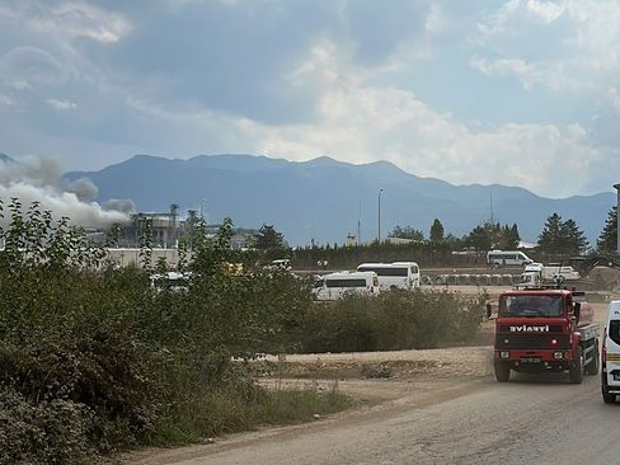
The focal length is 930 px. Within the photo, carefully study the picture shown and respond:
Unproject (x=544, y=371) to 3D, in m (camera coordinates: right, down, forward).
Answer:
(6.37, 3.78, 25.49)

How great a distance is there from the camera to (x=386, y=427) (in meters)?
17.8

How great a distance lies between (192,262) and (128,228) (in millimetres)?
35894

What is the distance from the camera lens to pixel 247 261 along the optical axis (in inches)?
781

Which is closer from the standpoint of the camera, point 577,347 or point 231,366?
point 231,366

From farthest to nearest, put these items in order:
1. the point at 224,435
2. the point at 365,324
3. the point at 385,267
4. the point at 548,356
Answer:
the point at 385,267
the point at 365,324
the point at 548,356
the point at 224,435

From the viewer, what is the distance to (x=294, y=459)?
553 inches

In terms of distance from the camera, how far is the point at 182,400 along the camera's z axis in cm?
1659

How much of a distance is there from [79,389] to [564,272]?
60.7 m

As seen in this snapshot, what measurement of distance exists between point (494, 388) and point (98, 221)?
38.1 m

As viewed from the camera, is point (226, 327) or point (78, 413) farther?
point (226, 327)

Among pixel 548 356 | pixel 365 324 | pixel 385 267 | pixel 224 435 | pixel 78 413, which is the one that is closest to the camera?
pixel 78 413

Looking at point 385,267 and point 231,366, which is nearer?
point 231,366

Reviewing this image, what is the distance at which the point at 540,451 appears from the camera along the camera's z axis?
14741 mm

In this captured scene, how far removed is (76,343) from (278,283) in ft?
25.7

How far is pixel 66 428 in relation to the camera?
13400 mm

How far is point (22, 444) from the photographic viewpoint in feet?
41.7

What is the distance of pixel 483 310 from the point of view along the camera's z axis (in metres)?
43.0

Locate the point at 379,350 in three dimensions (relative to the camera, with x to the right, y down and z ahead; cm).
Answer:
(293, 498, 3961)

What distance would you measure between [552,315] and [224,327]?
1101 cm

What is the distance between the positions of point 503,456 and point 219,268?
278 inches

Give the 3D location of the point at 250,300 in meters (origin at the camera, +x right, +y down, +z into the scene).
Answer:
(-1.22, 1.41, 19.28)

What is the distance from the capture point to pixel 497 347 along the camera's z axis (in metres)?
25.8
